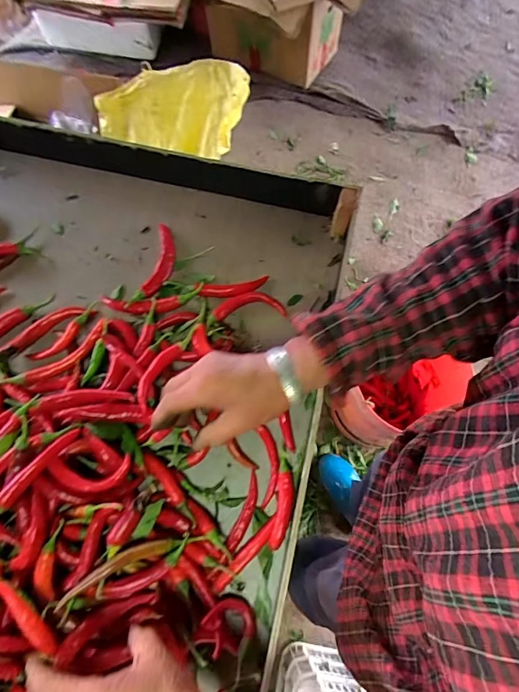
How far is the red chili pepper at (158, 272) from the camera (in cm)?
56.1
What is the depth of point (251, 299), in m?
0.534
